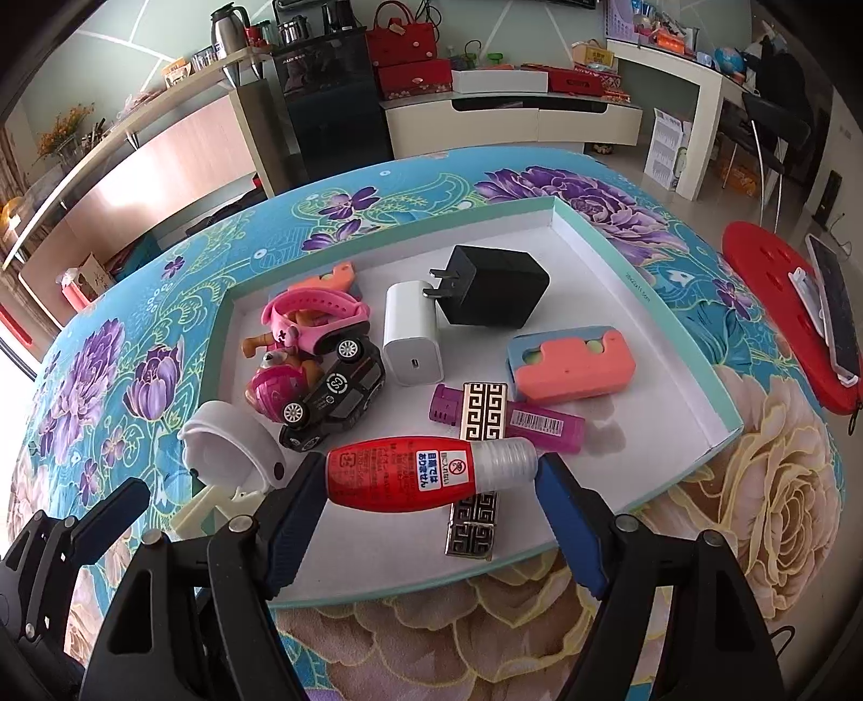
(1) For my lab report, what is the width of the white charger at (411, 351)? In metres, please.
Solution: approximately 0.026 metres
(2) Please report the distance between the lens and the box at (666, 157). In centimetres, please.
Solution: approximately 102.0 centimetres
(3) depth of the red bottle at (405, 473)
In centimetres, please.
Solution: approximately 10.7 centimetres
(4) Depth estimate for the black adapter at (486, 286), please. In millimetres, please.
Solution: approximately 163 millimetres
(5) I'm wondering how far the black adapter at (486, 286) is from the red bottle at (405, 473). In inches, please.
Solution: approximately 4.0 inches
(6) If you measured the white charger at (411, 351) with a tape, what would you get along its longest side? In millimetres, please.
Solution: approximately 57 millimetres
